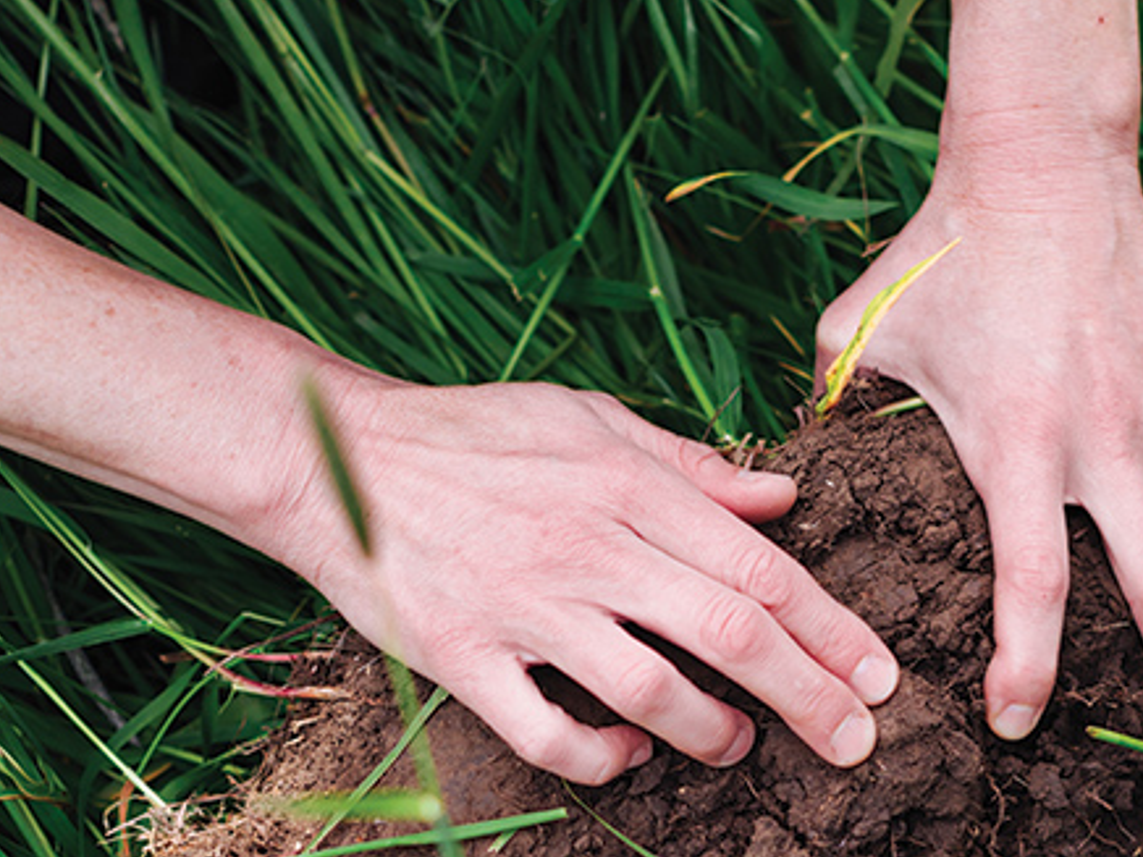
> How wide is the bent grass blade located at (866, 328) where the fingers would close on it in millimeters? Reply in plain English.
I'd say 5 millimetres.
> From this vantage point, how far off is the bent grass blade located at (866, 328) in millimeters? Reply in plain English.
About 438 millimetres from the camera.
